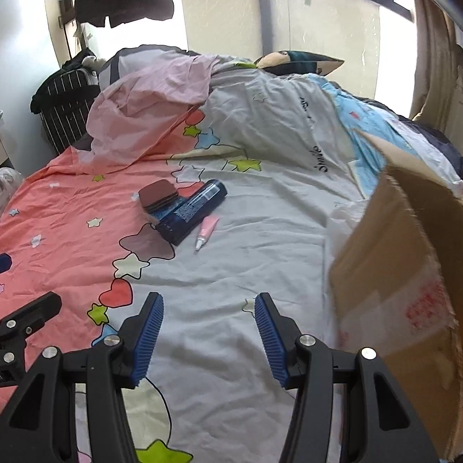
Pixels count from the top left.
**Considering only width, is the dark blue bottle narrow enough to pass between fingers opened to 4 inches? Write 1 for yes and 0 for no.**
1

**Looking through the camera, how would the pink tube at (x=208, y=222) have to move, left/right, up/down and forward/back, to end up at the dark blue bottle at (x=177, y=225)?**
left 1.8 inches; down 0.3 inches; back 1.0 inches

